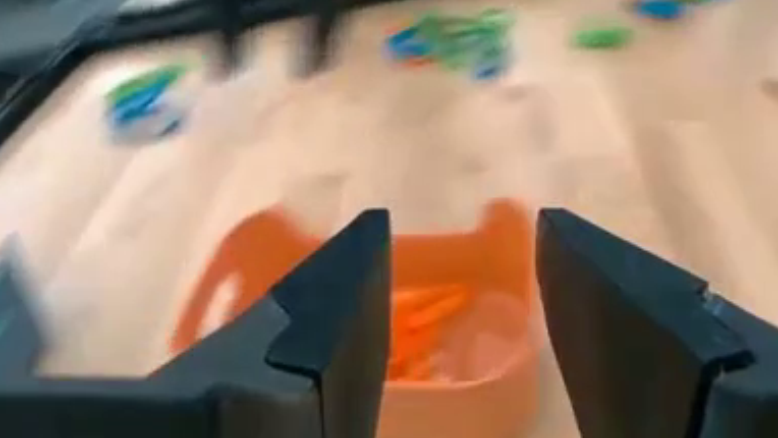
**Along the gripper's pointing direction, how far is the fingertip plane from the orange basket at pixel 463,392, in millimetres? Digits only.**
87

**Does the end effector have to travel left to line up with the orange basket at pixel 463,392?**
no

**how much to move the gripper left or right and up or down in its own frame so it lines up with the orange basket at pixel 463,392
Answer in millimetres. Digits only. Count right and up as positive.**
11, -106

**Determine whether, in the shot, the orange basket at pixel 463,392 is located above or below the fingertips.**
below

